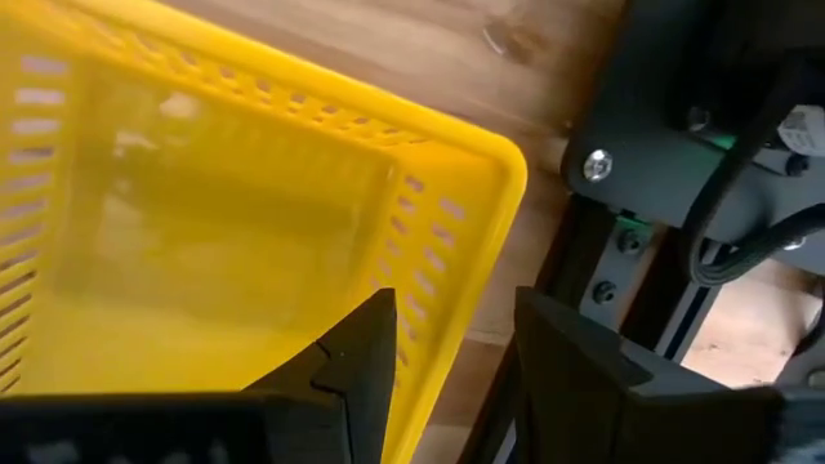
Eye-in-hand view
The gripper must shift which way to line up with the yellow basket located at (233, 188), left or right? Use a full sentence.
Relative to the gripper, the yellow basket located at (233, 188) is on the left.
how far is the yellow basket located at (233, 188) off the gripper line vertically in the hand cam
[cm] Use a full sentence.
In the eye-in-hand camera, the up/down gap between the gripper's aim and the yellow basket located at (233, 188) is 2.3 centimetres up.
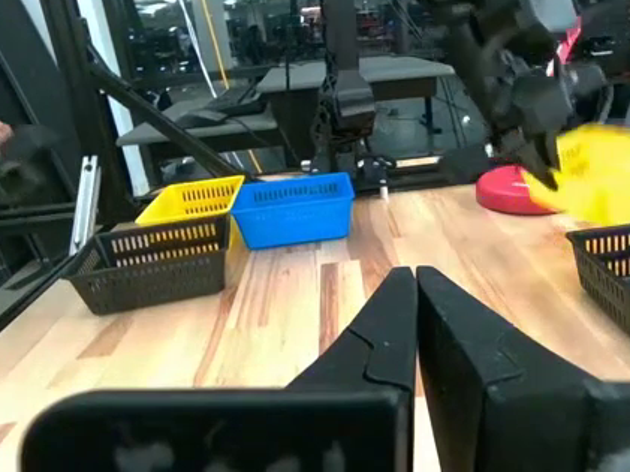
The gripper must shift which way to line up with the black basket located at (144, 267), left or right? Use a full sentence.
Relative to the gripper, the black basket located at (144, 267) is on the left.
